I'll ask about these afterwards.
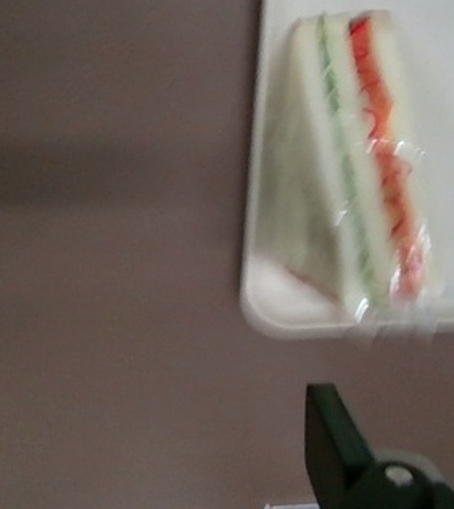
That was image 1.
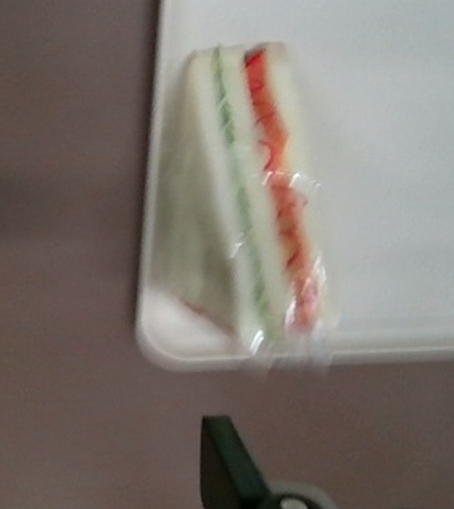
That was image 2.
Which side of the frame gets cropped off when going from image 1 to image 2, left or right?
left
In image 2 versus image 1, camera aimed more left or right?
right
